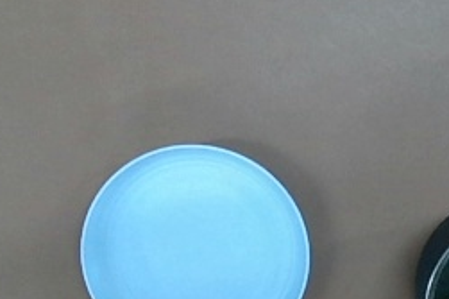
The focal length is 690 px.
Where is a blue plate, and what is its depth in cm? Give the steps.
Location: (197, 255)
Edge pixels: (81, 255), (310, 255)
Span in pixels = 310 - 81 = 229 px
Real span ≈ 20.0 cm
Depth = focal length * real span / span in pixels = 690 * 20.0 / 229 = 60.3 cm
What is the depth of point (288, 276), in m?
0.623
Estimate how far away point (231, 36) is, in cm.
58.8
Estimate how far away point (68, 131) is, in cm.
60.7
